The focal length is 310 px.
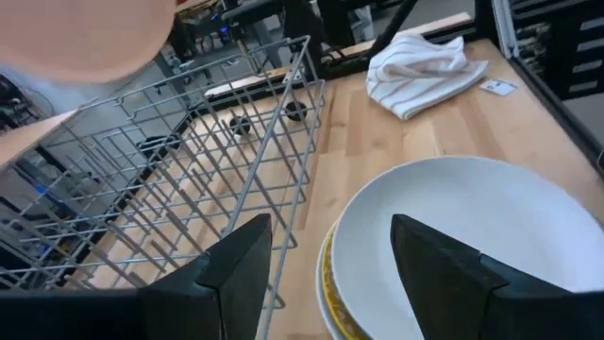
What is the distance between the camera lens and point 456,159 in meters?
0.297

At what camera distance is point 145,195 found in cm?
59.3

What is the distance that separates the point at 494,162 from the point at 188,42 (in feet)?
12.526

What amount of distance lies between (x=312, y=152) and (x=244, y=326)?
0.447 metres

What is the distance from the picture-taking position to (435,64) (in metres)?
0.513

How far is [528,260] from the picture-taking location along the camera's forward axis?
0.224m

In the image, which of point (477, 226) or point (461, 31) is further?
point (461, 31)

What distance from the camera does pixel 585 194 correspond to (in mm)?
297

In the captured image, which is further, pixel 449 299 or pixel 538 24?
pixel 538 24

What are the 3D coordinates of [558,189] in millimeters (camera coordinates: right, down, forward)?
(202, 13, 241)

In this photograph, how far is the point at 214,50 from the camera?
356.0 cm

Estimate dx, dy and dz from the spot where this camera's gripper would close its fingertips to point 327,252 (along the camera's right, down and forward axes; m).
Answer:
(0.012, 0.061, 0.197)

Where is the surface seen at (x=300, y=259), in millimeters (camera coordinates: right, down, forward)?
(-5, 102, 360)

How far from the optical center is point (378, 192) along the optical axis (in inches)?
12.20

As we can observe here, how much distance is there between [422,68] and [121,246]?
0.589 metres

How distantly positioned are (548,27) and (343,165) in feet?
1.603

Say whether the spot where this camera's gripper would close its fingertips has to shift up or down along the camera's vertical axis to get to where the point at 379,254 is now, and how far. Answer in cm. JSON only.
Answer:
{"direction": "down", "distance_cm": 5.3}

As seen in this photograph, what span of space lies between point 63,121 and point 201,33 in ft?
6.722

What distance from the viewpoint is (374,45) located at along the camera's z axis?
646mm

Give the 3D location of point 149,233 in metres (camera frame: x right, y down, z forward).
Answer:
(-0.251, 0.099, 0.493)

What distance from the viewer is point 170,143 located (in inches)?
26.90

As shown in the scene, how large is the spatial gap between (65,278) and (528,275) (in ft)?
1.960

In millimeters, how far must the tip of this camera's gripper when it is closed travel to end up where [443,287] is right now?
44

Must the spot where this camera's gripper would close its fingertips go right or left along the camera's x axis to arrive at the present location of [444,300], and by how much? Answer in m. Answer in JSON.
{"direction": "right", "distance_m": 0.024}

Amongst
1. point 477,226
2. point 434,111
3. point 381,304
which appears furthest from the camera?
point 434,111

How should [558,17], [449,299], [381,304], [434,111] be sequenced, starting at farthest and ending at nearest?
[558,17] > [434,111] > [381,304] > [449,299]
